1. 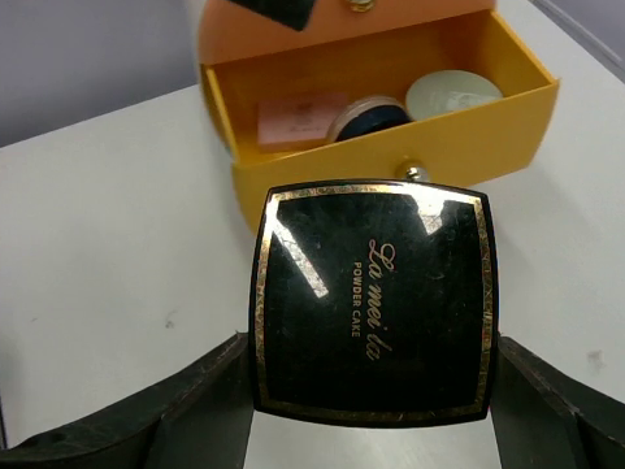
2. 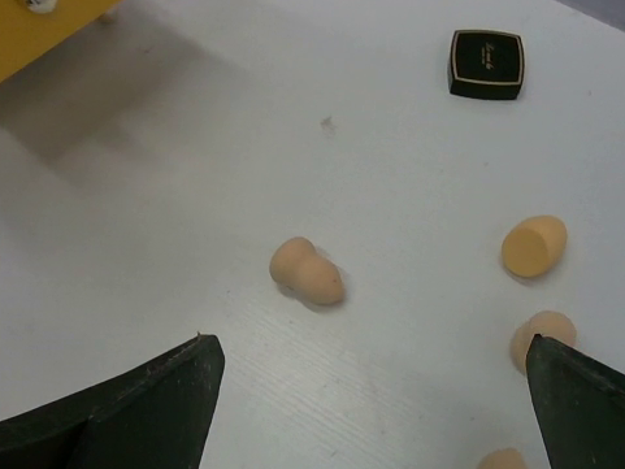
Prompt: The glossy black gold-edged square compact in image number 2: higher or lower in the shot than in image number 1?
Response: Higher.

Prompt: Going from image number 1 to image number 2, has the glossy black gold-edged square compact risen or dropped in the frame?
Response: Risen.

